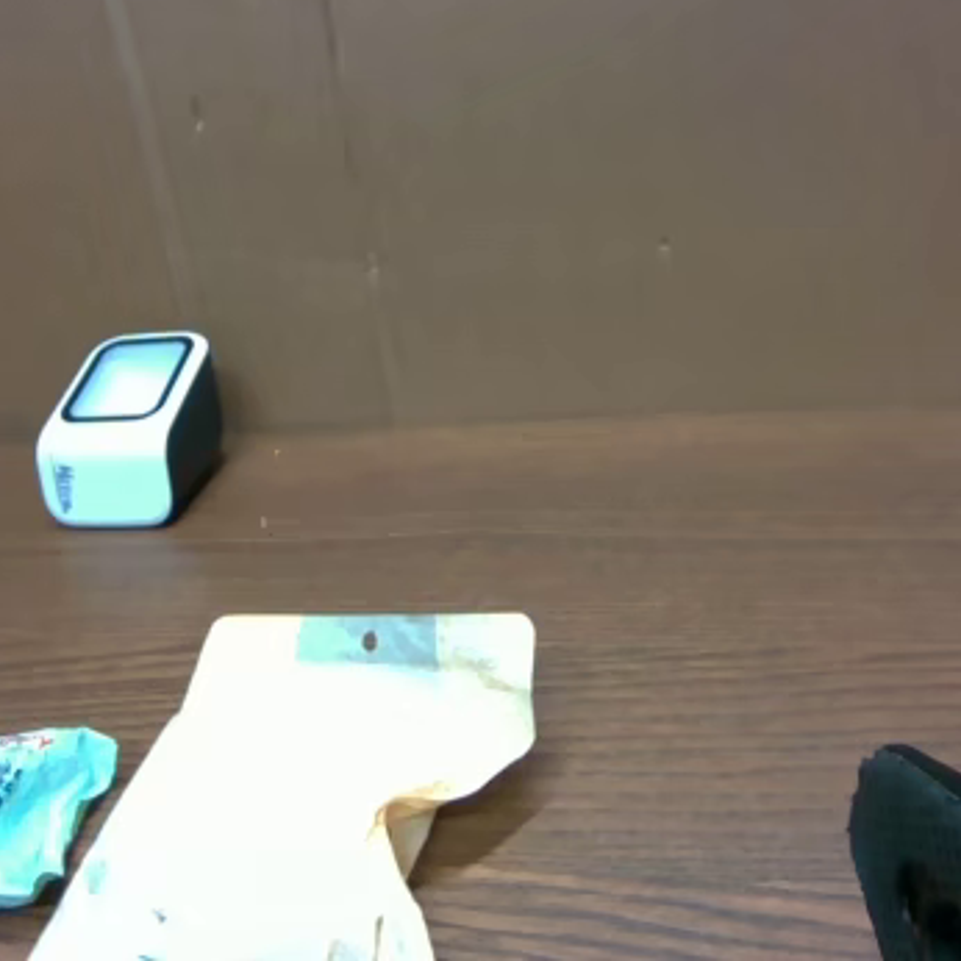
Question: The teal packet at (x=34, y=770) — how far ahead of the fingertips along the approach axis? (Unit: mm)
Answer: 186

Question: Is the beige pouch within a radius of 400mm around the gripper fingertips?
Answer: Yep.

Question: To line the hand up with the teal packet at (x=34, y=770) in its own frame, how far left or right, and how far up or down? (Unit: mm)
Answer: left 149, then down 177

